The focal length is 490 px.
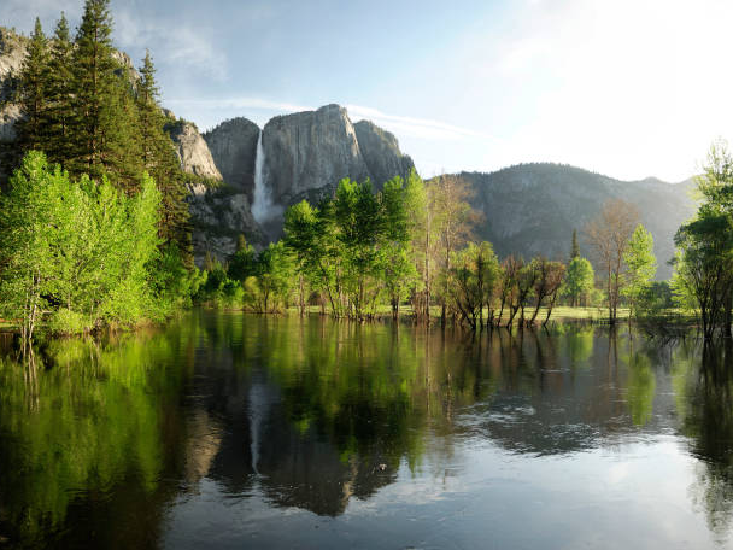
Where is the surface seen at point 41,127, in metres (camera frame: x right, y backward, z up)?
(-31.63, -47.46, 14.38)

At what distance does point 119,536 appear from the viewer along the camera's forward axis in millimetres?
7361

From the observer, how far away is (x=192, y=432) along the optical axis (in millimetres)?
13004

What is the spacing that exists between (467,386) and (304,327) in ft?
122

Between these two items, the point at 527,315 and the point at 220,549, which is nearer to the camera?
the point at 220,549

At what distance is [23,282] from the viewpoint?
102ft

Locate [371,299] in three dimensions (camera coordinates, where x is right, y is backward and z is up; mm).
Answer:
(778, -68185, -3475)

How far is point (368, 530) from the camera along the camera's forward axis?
7.72 m

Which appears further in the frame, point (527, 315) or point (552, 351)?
point (527, 315)

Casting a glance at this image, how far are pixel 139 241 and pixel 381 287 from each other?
107 ft

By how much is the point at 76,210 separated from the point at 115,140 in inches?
648

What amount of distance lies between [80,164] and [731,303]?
6326 centimetres

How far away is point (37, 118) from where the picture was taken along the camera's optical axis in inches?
1917

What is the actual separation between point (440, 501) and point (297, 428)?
5.62 m

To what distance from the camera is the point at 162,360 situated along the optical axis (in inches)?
1073

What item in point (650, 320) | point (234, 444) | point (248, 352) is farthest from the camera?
point (650, 320)

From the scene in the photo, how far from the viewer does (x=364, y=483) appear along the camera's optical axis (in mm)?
9648

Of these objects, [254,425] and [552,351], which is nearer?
[254,425]

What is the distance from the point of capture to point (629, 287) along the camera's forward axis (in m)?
68.4

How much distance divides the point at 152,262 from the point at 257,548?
53.9m

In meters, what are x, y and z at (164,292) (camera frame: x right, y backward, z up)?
(-23.53, -56.78, -2.05)

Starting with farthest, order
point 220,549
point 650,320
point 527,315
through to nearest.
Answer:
point 527,315 > point 650,320 > point 220,549

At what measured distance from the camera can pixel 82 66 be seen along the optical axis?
4742cm
